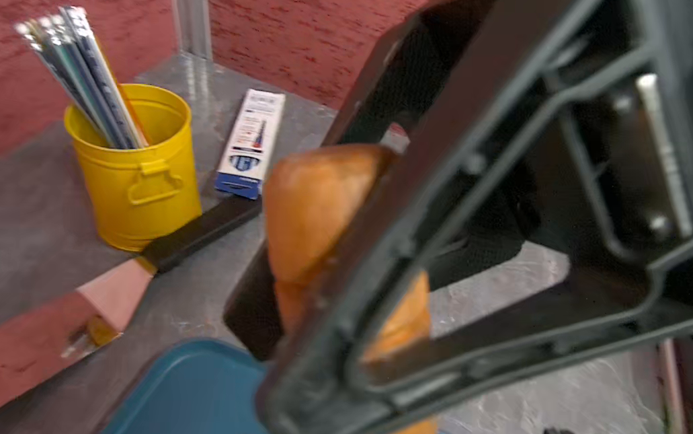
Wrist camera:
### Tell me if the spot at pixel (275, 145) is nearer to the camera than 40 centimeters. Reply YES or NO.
NO

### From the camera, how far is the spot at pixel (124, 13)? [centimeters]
62.8 centimeters

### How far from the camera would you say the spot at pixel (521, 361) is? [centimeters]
7.5 centimeters

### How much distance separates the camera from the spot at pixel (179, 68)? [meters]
0.678 meters

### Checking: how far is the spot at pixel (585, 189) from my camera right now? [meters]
0.071 meters

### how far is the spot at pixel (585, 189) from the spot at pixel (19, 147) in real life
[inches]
23.8 inches

